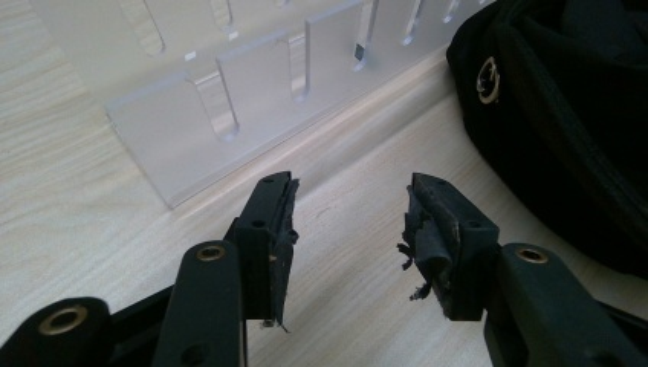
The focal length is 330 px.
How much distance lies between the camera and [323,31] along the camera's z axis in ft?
0.441

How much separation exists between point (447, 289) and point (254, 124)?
106 millimetres

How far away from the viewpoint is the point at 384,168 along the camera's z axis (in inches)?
7.05

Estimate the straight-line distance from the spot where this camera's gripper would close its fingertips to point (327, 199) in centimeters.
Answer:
5.3

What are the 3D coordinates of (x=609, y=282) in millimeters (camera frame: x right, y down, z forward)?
(138, 48, 159)

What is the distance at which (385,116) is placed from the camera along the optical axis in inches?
7.80

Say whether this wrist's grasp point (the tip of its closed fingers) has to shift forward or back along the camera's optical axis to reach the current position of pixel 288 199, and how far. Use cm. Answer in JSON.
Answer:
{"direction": "back", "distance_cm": 1.9}

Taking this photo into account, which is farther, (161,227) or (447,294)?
(161,227)

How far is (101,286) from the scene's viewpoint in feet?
0.443

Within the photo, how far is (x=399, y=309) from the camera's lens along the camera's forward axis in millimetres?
142

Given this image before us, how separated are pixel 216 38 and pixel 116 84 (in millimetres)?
55

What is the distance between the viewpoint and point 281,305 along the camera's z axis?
3.32 inches

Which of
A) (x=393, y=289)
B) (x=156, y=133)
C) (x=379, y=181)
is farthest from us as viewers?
(x=379, y=181)

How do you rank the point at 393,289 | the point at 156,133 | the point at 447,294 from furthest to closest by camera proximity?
the point at 393,289, the point at 156,133, the point at 447,294

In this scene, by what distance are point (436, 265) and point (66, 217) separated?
0.159m

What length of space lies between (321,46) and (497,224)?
4.83 inches

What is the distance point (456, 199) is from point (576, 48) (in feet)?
0.393

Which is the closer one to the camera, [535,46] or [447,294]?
[447,294]

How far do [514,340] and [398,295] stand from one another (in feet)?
0.269

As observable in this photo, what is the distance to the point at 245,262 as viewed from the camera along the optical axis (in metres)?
0.075

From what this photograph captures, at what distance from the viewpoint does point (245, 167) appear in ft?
0.557

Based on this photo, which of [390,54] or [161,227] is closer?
[161,227]

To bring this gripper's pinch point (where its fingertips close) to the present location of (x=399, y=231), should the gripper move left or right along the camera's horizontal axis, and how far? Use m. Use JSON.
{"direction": "right", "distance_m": 0.027}

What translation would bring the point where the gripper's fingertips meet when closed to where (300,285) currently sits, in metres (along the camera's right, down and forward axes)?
(-0.020, 0.036, 0.030)

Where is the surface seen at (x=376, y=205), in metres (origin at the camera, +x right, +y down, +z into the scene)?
(0.026, 0.011, 0.167)

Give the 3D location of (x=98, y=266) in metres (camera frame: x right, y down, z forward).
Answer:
(-0.095, 0.035, 0.139)

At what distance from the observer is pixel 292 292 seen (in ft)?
0.465
